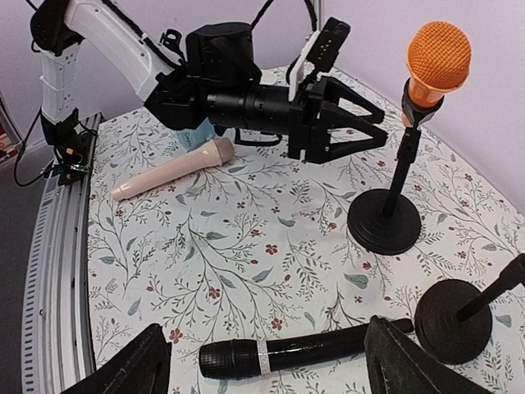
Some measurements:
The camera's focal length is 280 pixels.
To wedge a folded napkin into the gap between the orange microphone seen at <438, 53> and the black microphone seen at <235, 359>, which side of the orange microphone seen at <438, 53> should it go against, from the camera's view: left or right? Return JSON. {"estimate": "left"}
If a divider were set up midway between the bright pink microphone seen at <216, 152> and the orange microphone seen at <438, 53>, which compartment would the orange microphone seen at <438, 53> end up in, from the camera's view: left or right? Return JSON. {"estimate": "right"}
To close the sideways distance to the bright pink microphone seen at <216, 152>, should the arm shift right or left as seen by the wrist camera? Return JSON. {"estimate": "left"}
